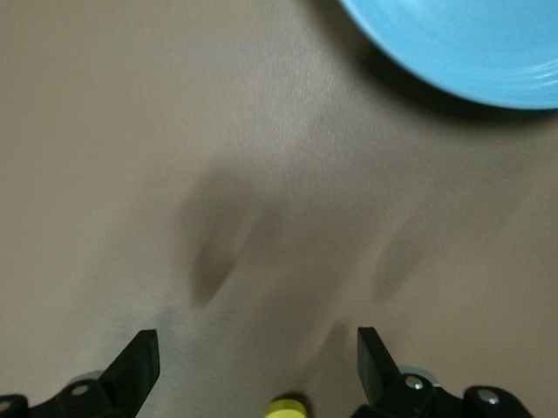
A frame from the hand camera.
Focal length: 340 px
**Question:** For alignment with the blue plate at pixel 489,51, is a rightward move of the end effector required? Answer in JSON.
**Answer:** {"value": true}

